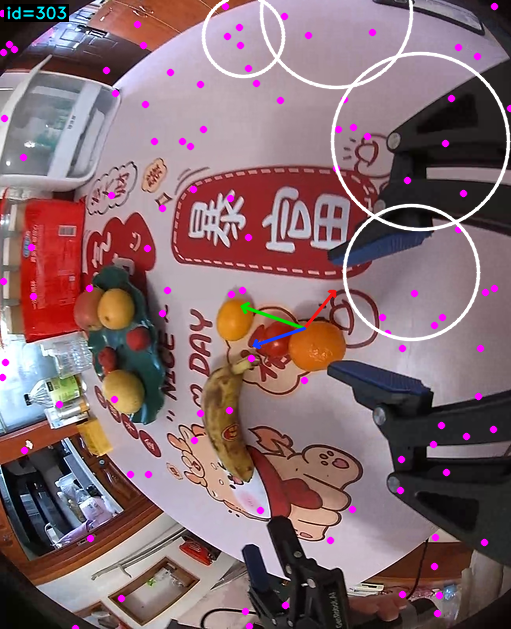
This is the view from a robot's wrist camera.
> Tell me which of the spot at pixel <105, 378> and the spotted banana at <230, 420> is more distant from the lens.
The spot at pixel <105, 378>.
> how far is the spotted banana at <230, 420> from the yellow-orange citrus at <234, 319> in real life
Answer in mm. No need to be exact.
~103 mm.
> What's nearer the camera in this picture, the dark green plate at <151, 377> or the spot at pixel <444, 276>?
The spot at pixel <444, 276>.
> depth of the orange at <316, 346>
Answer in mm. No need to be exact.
~153 mm.
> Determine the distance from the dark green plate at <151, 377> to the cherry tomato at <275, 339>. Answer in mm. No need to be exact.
~211 mm.
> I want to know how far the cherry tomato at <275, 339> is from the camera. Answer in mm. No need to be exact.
~180 mm.
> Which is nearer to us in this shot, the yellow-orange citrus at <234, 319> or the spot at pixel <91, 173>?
The yellow-orange citrus at <234, 319>.
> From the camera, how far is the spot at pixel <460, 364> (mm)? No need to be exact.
~137 mm.
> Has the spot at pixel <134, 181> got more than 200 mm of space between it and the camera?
Yes.
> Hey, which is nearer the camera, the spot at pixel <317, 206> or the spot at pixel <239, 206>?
The spot at pixel <317, 206>.
